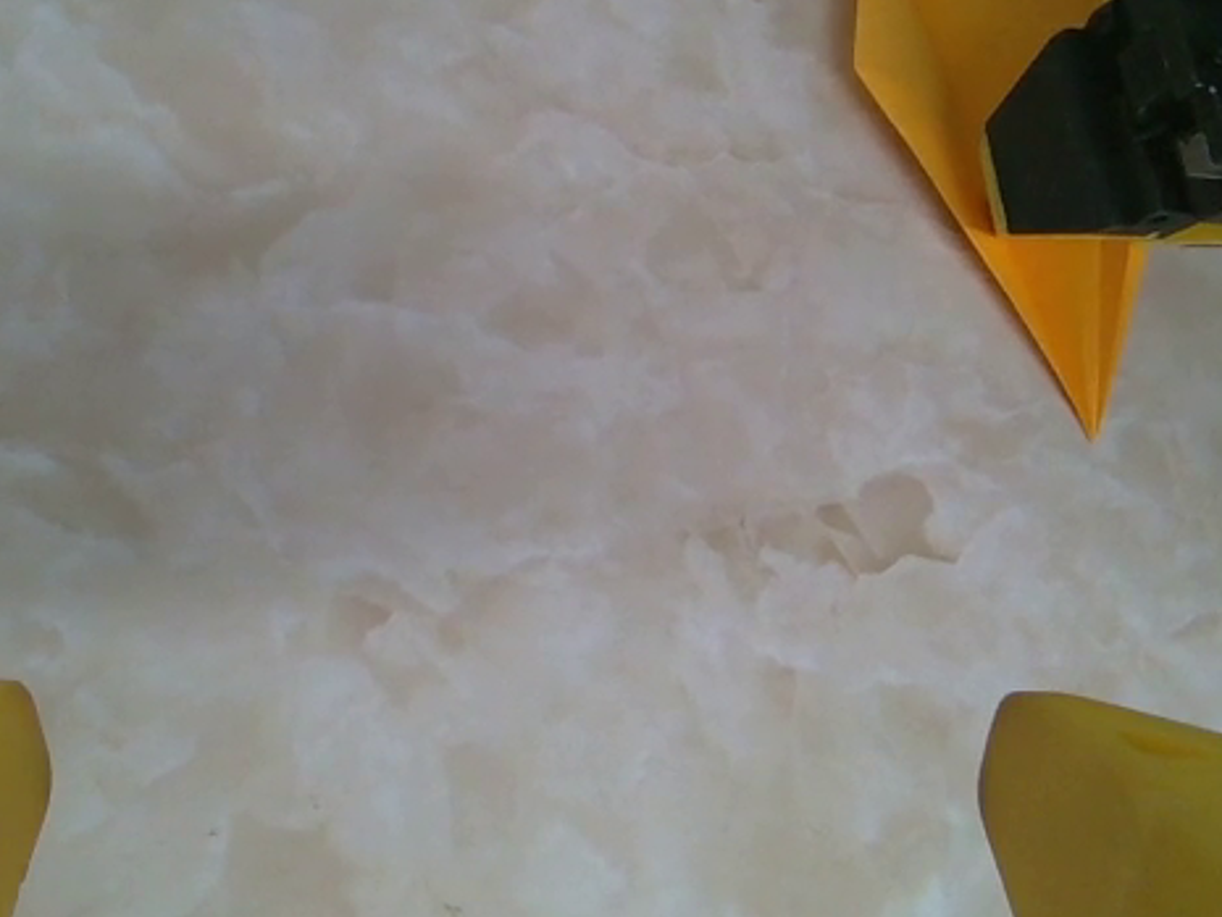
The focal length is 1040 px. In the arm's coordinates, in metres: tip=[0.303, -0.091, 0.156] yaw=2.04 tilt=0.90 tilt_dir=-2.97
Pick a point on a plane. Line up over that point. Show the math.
Plane: at (942, 11)
Spot straight below the gripper: (279, 770)
Gap right in the image: about 0.198 m
Gap up in the image: about 0.243 m
Image right, in the arm's axes = (cos(yaw), sin(yaw)) = (cos(2.04), sin(2.04)) = (-0.452, 0.892)
Image up, in the arm's axes = (-sin(yaw), cos(yaw)) = (-0.892, -0.452)
Move = gap right * image right + gap up * image up = 0.198 * (-0.452, 0.892) + 0.243 * (-0.892, -0.452) = (-0.306, 0.067) m
New position = tip + move = (0.303, -0.091) + (-0.306, 0.067) = (-0.003, -0.024) m
Distance to move = sqrt((-0.306)^2 + 0.067^2) = 0.313 m
Lined up before moving (within 0.02 m)? 0.313 >= 0.02, so no
